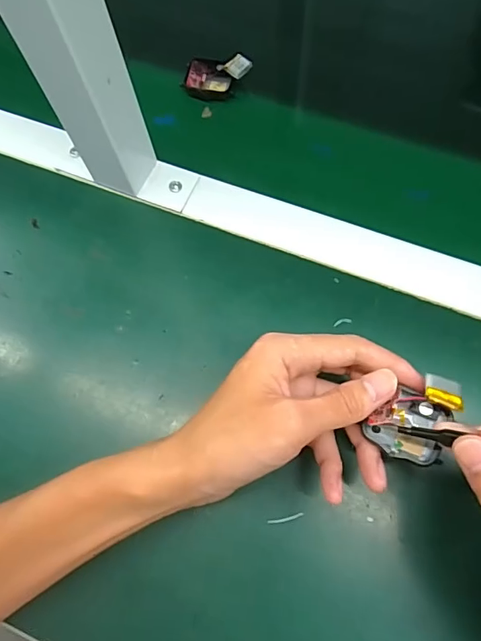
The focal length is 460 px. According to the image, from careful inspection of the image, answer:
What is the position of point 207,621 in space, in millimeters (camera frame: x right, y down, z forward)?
(-20, 182, 276)

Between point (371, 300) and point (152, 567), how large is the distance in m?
0.23

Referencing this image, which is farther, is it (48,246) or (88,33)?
(48,246)

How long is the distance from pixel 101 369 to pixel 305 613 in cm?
20.6

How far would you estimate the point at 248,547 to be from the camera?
0.28 meters

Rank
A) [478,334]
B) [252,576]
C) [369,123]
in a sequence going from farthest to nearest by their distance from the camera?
[369,123], [478,334], [252,576]

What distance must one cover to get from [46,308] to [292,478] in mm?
220

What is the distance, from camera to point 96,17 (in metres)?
0.25

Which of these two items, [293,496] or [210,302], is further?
[210,302]

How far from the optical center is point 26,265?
0.36 metres

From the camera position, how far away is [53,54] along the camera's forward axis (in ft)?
0.82

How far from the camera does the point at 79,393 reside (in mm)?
329

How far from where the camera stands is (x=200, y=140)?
1.307 feet

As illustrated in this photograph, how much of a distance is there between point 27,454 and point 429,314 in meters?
0.30

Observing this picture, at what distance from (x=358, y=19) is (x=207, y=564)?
1196mm

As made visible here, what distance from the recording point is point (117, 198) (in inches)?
14.52

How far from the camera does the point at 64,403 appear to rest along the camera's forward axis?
32.8 cm

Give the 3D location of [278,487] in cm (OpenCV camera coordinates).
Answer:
(2.4, 10.7, 29.3)

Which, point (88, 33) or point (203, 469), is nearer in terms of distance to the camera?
point (203, 469)

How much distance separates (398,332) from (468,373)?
0.177 ft

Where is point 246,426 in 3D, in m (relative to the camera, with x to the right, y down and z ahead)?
(0.003, 0.053, 0.229)

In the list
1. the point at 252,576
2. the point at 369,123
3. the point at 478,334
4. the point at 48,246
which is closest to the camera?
the point at 252,576

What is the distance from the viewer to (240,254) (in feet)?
1.16
